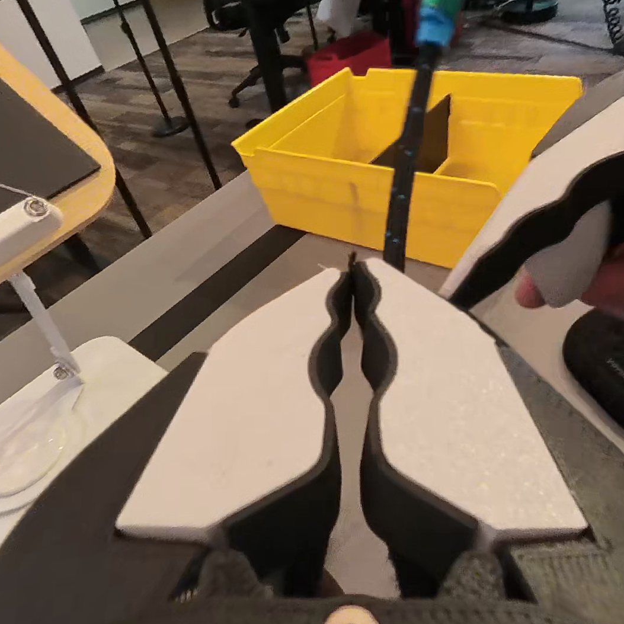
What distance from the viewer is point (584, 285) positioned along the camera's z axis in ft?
0.562

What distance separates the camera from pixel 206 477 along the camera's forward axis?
72mm

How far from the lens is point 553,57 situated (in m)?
2.668

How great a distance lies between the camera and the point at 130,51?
16.243 feet

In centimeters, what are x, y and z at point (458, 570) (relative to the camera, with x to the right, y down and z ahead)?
(1.8, 3.1, 5.7)

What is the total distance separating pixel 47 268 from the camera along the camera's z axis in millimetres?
2126

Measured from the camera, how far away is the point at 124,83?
13.567ft

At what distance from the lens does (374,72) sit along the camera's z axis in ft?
1.861

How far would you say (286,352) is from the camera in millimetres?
94

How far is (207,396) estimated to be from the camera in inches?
3.37

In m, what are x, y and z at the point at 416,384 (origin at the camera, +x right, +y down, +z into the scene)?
(0.019, 0.013, 0.085)
